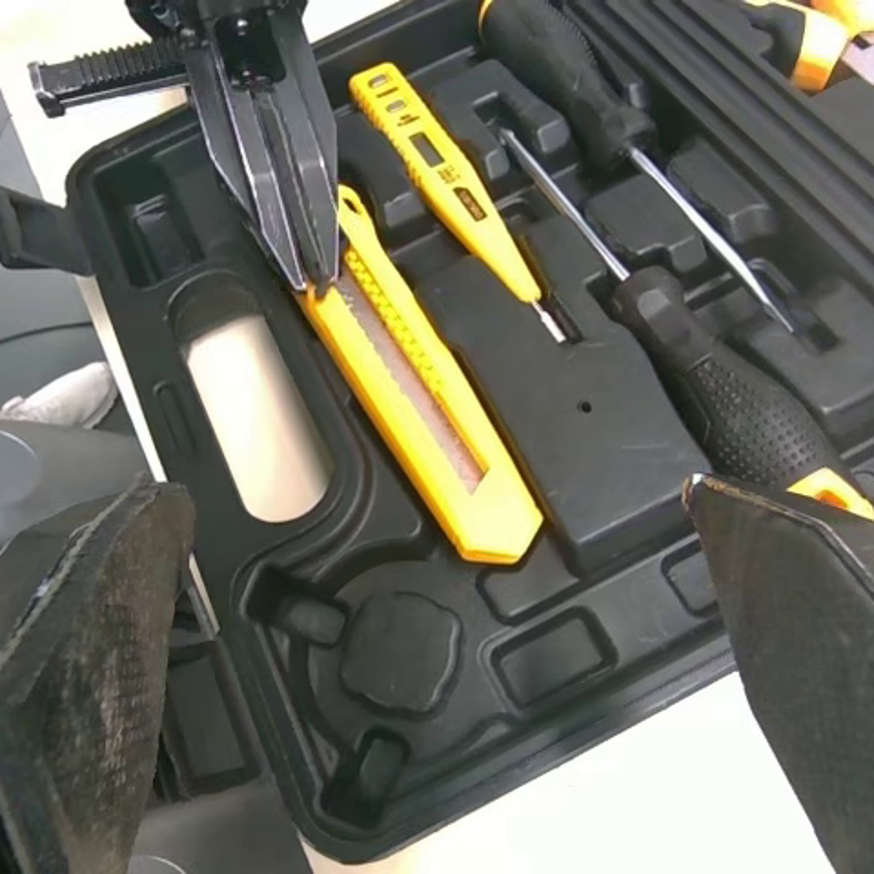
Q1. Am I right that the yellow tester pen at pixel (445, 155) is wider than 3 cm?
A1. No.

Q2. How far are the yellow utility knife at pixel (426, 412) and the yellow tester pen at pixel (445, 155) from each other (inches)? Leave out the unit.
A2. 3.5

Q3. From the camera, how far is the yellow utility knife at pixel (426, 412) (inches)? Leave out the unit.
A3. 7.5

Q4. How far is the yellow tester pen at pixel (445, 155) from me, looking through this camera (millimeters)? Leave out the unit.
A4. 225

